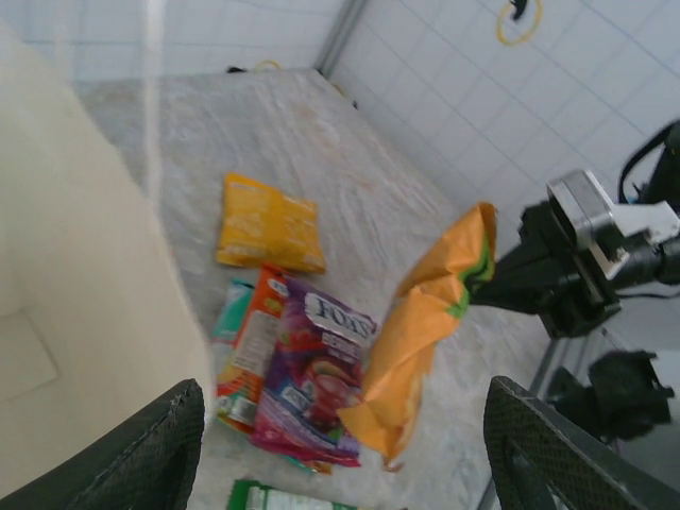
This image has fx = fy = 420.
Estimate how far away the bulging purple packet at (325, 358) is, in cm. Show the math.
Physical span: about 14.8 cm
Endpoints: (303, 460), (338, 300)
Apparent span = sqrt((338 - 303)^2 + (460 - 300)^2) = 164 px
Distance from the camera = focal length * physical span / apparent span = 420 * 14.8 / 164 = 37.9 cm
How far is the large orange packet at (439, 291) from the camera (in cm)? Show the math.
Physical span: about 17.3 cm
Endpoints: (363, 443), (484, 203)
Apparent span = sqrt((484 - 363)^2 + (443 - 203)^2) = 269 px
Distance from the camera = focal length * physical span / apparent span = 420 * 17.3 / 269 = 27.0 cm
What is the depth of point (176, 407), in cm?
8.1
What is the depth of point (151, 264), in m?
0.155
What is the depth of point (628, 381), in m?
0.483
